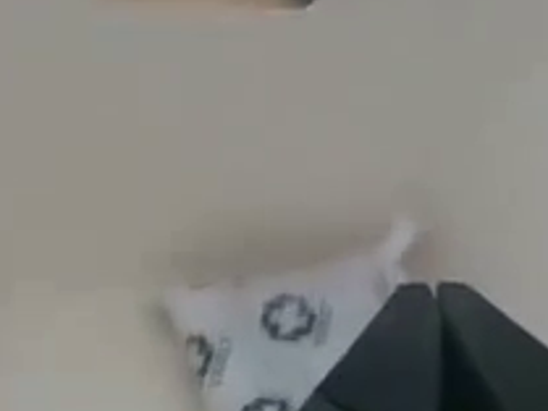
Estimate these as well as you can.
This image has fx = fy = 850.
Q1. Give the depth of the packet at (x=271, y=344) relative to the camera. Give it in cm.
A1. Roughly 36.7 centimetres from the viewpoint.

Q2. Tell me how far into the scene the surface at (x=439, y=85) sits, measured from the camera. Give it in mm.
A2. It's 353 millimetres away.

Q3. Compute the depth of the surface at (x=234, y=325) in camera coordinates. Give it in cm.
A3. Approximately 37.1 centimetres.

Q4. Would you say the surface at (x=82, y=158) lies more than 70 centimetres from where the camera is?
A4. no

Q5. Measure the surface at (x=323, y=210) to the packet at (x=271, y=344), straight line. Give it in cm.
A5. Roughly 6.7 centimetres in a straight line.

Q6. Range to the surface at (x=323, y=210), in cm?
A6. Close to 39.1 centimetres.

